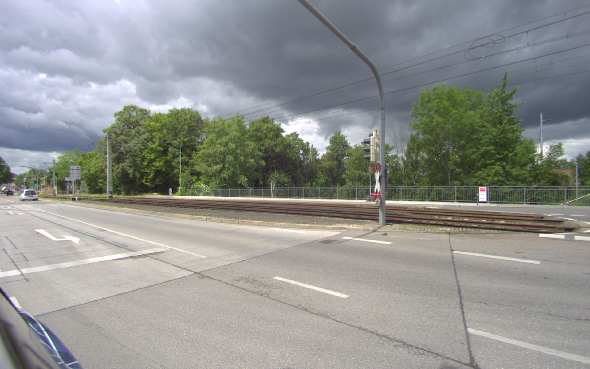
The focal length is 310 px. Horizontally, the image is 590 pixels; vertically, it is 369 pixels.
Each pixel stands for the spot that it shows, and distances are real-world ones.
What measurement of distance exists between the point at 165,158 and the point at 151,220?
46.9 m

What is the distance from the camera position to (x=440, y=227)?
380 inches

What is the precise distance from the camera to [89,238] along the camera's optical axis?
32.6ft

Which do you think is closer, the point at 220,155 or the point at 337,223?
the point at 337,223

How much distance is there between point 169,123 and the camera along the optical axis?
5924cm

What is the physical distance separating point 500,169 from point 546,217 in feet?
42.4

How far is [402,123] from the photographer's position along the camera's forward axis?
29762 mm

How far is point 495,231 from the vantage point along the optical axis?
28.4 ft

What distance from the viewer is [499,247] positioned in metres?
7.07

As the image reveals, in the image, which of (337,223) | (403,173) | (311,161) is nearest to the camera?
(337,223)

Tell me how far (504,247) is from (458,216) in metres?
7.32

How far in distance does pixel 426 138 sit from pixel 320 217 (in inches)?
763

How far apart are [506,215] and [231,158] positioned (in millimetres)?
36798

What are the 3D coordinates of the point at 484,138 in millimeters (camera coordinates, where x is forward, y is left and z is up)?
(25386, -16057, 3641)

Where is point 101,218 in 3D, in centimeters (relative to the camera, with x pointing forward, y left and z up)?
(1710, 1055, -189)

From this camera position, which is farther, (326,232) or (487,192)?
(487,192)

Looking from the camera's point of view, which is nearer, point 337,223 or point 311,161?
point 337,223

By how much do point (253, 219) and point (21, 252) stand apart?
7.55 metres

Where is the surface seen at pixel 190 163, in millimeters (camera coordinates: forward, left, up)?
(59090, 19271, 3730)

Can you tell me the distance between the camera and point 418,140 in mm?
27503

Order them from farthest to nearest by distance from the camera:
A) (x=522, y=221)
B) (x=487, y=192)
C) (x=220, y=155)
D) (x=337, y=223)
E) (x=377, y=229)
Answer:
(x=220, y=155) > (x=487, y=192) > (x=522, y=221) > (x=337, y=223) > (x=377, y=229)

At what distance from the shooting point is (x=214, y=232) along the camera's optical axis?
10757 mm

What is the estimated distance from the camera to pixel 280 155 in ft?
189
